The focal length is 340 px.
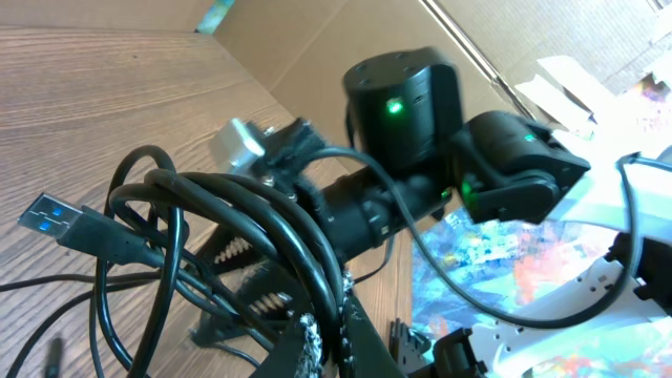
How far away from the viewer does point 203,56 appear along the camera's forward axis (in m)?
0.798

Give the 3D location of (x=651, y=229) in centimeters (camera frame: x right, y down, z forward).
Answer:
(26.1, 3.3, 28.0)

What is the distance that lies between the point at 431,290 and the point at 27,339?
101.2 cm

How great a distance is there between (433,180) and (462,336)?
29.8 cm

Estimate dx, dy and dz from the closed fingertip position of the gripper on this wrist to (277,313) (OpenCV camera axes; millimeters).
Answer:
(-37, 46, 124)

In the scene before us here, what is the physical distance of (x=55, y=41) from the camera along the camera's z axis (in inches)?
19.50

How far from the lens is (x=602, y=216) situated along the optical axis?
26.9 cm

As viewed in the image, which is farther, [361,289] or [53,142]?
[361,289]

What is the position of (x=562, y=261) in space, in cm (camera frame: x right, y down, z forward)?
(64.4, 20.7, 96.7)

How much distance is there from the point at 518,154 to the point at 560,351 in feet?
0.944

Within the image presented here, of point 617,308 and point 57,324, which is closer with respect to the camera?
point 57,324

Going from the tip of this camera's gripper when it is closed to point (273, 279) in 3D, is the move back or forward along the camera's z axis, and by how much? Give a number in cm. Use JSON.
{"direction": "forward", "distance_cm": 10.0}

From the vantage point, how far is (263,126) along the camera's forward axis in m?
0.787

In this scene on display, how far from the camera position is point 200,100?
26.43 inches

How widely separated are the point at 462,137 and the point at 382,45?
2.243 feet

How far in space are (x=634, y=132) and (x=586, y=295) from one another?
0.659 metres

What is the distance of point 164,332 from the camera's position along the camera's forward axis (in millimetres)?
349

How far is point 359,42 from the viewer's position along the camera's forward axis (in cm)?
84.6

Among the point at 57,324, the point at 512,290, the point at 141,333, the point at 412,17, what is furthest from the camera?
the point at 512,290

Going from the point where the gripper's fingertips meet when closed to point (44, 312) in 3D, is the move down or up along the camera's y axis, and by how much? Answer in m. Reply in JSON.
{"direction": "down", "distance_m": 0.072}

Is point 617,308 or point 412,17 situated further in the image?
point 412,17

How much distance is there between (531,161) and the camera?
0.218 meters

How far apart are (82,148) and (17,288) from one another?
190mm

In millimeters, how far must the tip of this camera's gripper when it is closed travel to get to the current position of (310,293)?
15

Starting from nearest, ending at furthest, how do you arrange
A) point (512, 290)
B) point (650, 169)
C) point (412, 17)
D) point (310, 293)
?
point (310, 293) < point (650, 169) < point (412, 17) < point (512, 290)

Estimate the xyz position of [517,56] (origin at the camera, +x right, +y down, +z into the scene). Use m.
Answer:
(0.420, -0.311, 0.789)

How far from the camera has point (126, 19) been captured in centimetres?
62.5
